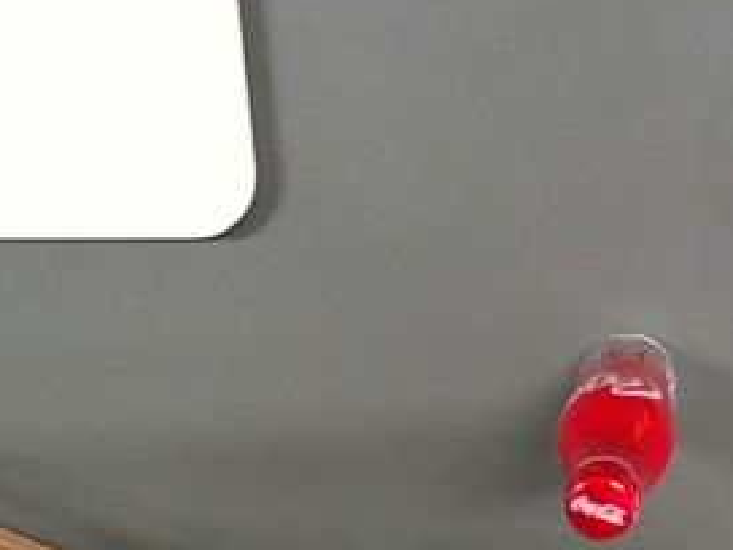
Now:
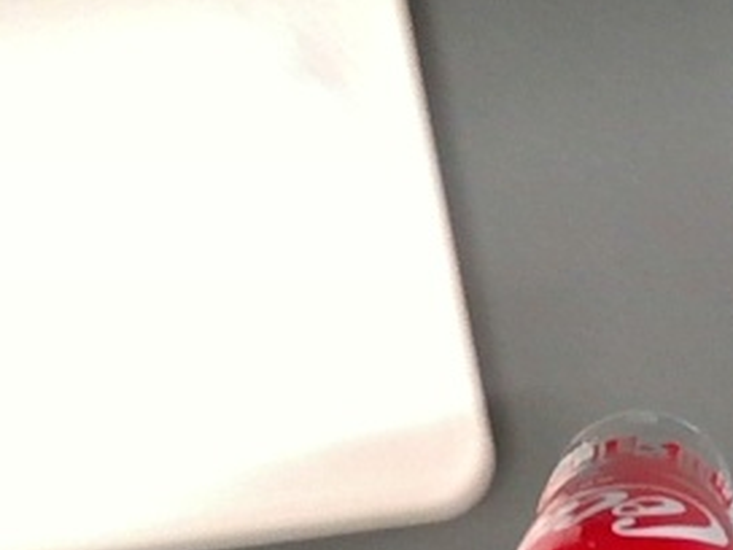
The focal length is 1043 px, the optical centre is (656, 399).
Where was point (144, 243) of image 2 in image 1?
out of view
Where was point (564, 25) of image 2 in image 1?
out of view
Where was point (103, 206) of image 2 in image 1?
out of view
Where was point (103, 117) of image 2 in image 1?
out of view
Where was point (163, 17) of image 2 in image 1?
out of view
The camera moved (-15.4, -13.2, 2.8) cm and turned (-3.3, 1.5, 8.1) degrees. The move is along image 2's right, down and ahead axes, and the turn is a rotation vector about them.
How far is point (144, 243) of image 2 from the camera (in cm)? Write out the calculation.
Match in image 1: out of view, so can't triangulate
Depth by eye ~ 45.2 cm
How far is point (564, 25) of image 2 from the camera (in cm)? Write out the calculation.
Match in image 1: out of view, so can't triangulate
Depth by eye ~ 43.2 cm
